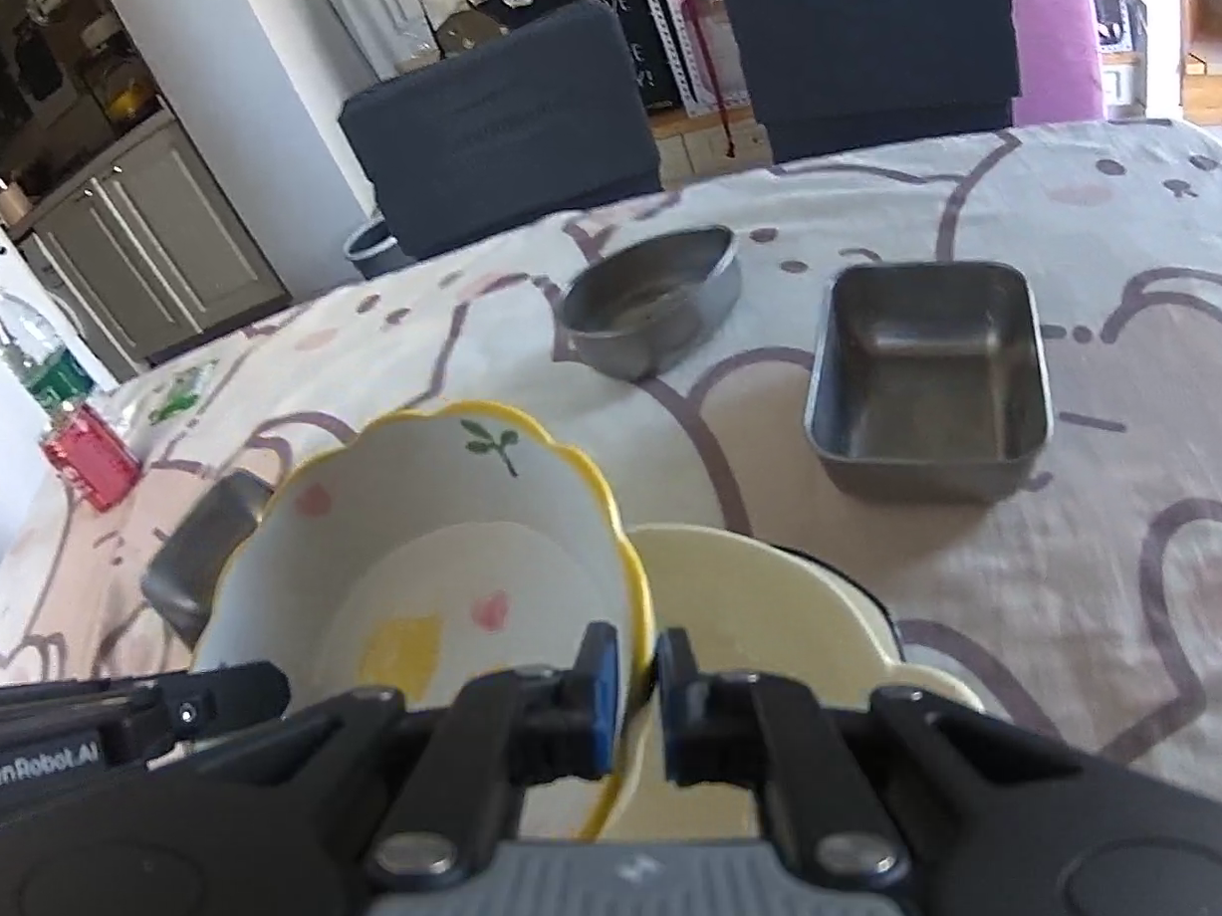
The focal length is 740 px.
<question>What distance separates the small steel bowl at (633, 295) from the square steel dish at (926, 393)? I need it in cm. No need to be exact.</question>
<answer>19 centimetres</answer>
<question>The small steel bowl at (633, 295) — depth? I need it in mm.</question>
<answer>450 millimetres</answer>
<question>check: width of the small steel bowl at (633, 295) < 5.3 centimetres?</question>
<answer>No</answer>
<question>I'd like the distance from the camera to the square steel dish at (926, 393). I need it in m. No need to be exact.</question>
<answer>0.35 metres</answer>
